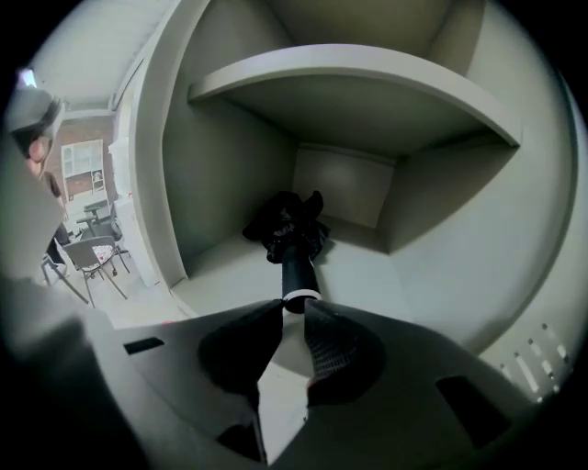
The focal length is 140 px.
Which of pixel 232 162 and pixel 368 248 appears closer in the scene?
pixel 232 162

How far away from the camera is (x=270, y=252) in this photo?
0.183m

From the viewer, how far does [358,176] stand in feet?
1.196

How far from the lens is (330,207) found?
0.427 m

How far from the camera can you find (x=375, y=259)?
0.232 meters

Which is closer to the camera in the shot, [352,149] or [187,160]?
[187,160]

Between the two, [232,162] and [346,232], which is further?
[346,232]

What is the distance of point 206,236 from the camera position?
17.4 centimetres

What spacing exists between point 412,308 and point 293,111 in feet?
1.007

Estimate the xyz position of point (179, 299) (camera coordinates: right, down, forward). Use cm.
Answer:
(-11.0, 6.6, 10.4)

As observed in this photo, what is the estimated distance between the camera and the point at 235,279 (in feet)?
0.477

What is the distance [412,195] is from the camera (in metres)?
0.204

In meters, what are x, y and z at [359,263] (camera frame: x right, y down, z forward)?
(0.111, 0.053, 0.213)

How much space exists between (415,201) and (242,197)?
30.0 centimetres

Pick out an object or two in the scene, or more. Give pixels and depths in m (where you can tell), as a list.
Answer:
- open locker (207, 174): 0.147 m
- umbrella (292, 229)
- shelf (367, 86)

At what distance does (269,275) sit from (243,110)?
0.776ft

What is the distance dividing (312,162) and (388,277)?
14.41 inches

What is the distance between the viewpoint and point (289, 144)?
332mm
